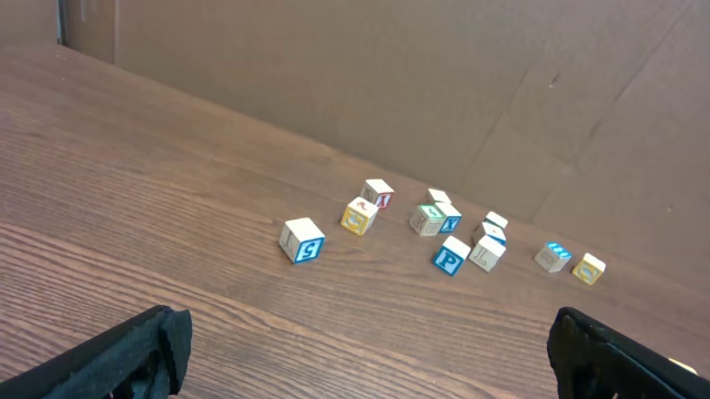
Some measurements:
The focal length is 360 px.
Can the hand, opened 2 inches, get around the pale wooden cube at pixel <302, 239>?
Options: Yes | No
Yes
